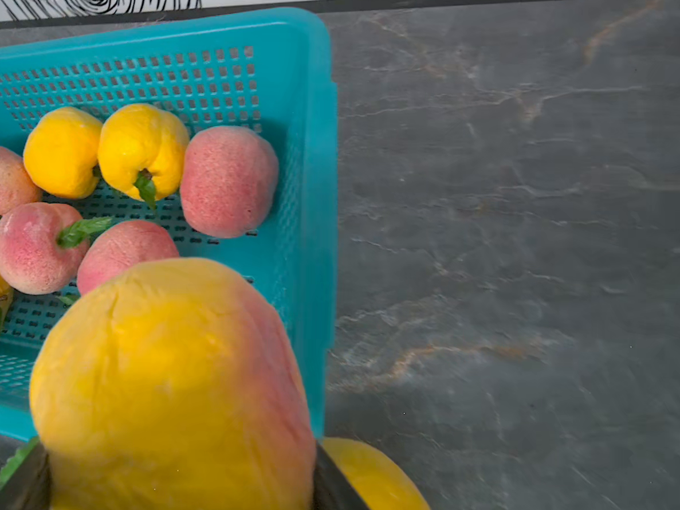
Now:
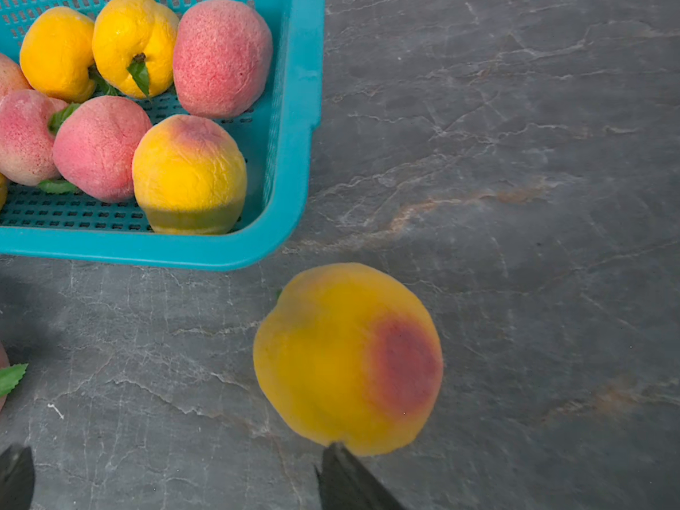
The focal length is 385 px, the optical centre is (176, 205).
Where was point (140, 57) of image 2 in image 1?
[147, 172]
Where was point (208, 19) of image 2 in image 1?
[217, 156]
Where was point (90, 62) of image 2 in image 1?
[95, 165]
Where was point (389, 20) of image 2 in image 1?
[393, 134]
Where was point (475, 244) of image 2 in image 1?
[473, 400]
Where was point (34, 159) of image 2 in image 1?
[43, 280]
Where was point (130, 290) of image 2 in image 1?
hidden
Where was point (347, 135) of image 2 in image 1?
[351, 262]
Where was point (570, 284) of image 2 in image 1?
[560, 453]
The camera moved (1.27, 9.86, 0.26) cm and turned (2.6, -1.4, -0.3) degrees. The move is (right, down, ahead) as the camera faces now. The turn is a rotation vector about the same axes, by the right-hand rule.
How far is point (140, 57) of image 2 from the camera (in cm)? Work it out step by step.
Match in image 1: (147, 172)
Lens distortion: small, but non-square pixels can throw off triangulation
Depth by eye ≈ 29.9 cm
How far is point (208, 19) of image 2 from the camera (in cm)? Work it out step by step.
Match in image 1: (217, 156)
Lens distortion: small, but non-square pixels can throw off triangulation
Depth by eye ≈ 26.0 cm
